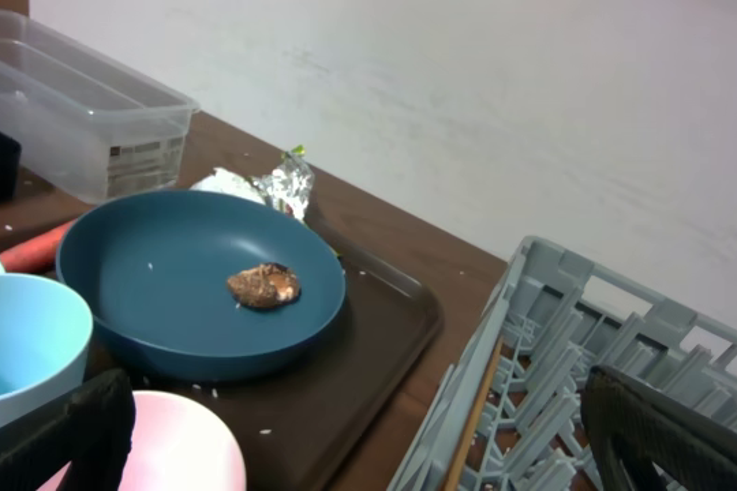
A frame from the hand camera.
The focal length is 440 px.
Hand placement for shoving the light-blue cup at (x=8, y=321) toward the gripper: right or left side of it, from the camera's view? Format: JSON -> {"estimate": "left"}
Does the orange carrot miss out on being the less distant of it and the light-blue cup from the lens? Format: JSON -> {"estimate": "yes"}
